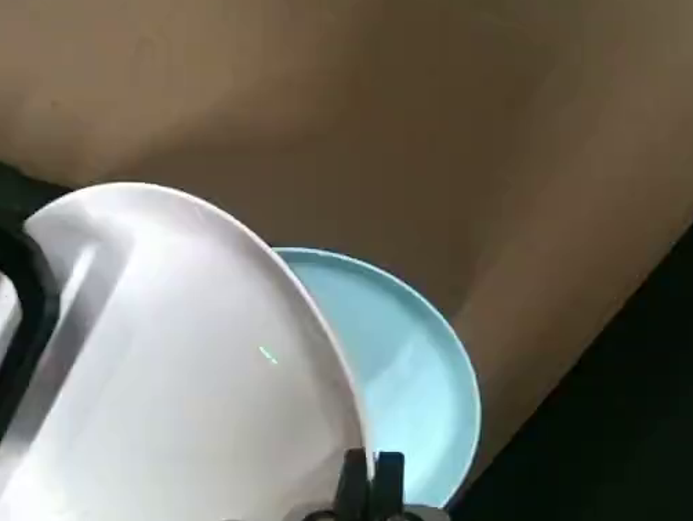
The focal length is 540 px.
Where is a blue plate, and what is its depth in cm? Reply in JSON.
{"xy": [409, 361], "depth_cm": 28.4}
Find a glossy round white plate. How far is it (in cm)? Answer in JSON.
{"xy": [191, 402], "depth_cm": 17.1}
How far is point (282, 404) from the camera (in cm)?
16.3
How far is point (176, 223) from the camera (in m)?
0.161
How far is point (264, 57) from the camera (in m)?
0.227
